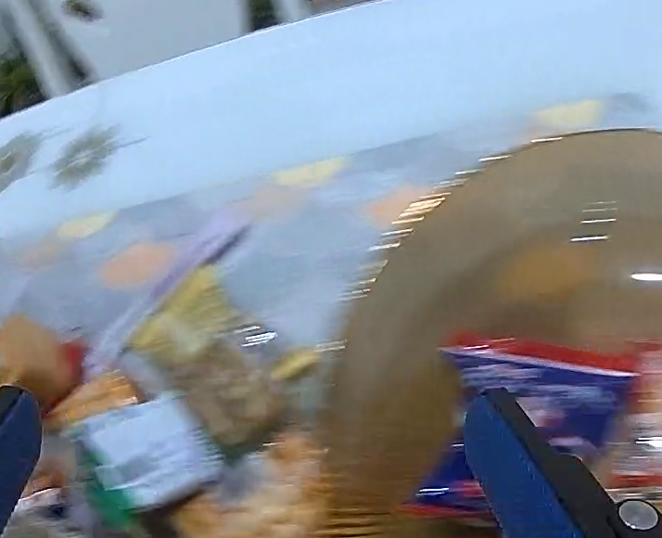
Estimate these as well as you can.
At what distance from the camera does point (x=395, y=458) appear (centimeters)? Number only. 23.8
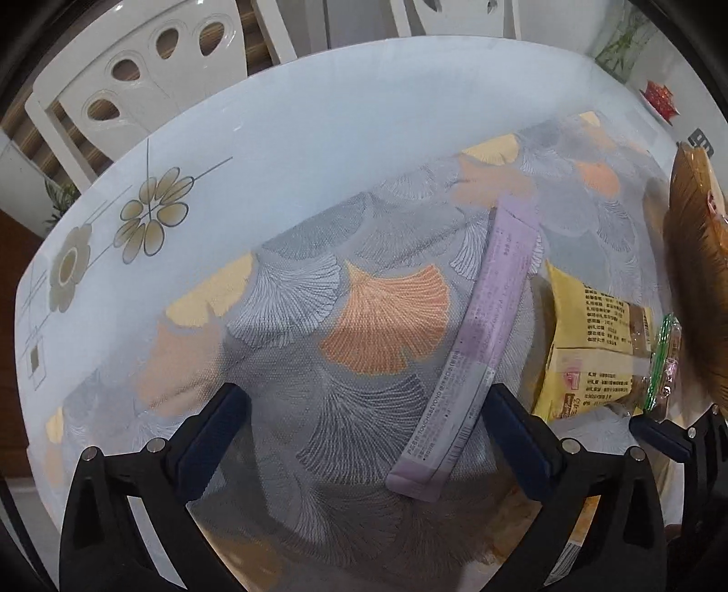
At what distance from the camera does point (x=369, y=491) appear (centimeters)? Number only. 9.4
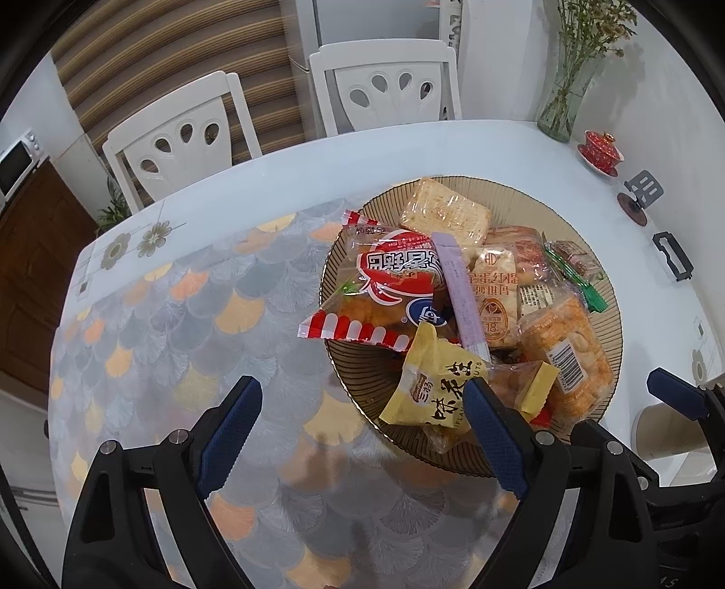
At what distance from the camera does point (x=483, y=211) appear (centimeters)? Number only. 22.5
